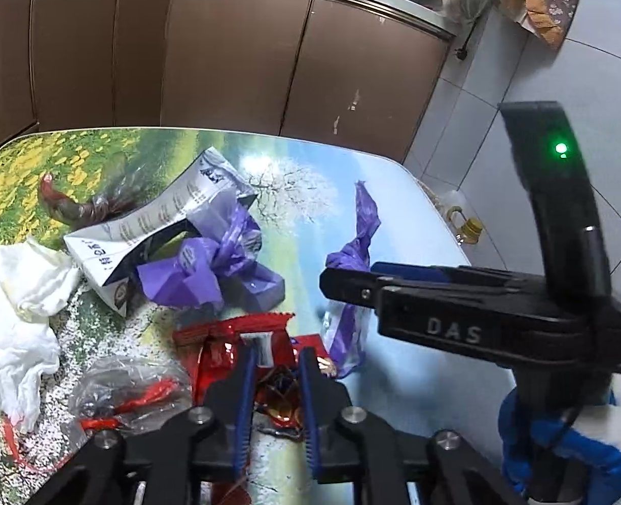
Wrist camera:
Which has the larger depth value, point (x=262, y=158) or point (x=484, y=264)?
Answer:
point (x=484, y=264)
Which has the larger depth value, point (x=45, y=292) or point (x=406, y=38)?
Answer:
point (x=406, y=38)
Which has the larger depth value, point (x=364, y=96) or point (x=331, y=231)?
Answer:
point (x=364, y=96)
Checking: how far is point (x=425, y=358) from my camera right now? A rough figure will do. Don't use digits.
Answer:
twenty centimetres
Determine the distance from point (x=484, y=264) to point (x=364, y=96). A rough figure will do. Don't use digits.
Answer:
sixty-three centimetres
